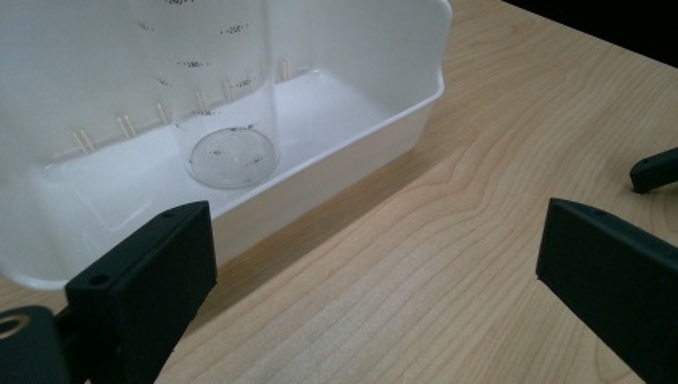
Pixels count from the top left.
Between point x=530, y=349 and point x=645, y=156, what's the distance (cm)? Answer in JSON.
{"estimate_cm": 21.1}
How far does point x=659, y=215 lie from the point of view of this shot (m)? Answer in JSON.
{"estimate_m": 0.224}
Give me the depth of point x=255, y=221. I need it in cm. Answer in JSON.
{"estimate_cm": 15.8}
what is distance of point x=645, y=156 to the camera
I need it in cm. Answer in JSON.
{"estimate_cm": 26.7}
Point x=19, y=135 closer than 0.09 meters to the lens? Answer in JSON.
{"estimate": false}
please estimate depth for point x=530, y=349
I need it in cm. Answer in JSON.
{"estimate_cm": 16.0}
